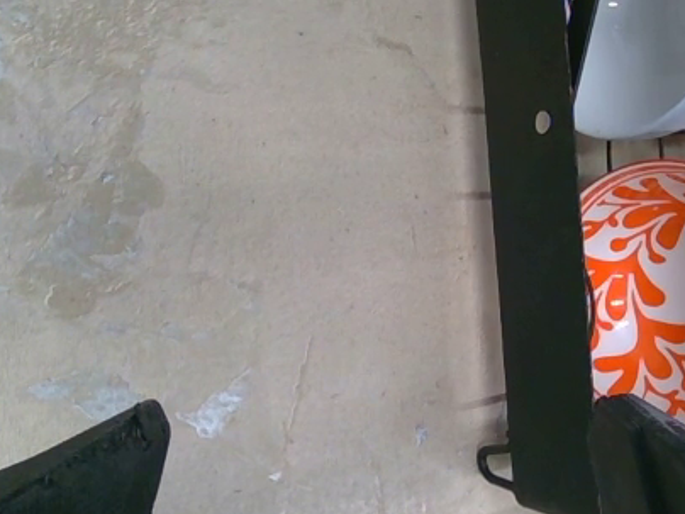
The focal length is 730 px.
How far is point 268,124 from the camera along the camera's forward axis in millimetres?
282

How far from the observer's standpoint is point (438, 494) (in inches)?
12.03

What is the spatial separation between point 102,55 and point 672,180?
216mm

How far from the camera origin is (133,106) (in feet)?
0.860

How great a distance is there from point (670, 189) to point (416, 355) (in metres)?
0.126

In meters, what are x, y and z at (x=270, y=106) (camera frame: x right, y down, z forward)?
(-0.026, -0.057, 0.283)

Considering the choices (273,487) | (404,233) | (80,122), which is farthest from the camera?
(404,233)

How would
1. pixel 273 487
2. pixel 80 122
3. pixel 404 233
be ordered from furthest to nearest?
1. pixel 404 233
2. pixel 273 487
3. pixel 80 122

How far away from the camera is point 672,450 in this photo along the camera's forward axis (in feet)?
0.361

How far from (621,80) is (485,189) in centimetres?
7.5

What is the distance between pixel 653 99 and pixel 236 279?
0.548 ft

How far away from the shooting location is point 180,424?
26.3cm

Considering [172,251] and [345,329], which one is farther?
[345,329]

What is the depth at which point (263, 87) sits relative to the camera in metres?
0.282

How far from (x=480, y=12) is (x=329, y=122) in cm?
7.8

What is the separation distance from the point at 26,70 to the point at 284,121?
0.087 m

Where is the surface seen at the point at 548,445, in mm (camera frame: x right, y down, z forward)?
(79, 72, 270)

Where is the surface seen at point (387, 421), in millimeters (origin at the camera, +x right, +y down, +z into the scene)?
(19, 68, 297)

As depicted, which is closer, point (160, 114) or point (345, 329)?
point (160, 114)

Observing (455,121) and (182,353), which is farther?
(455,121)

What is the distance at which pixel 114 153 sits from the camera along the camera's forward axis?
259 millimetres

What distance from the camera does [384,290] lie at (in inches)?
11.77

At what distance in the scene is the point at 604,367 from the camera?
1.034 ft
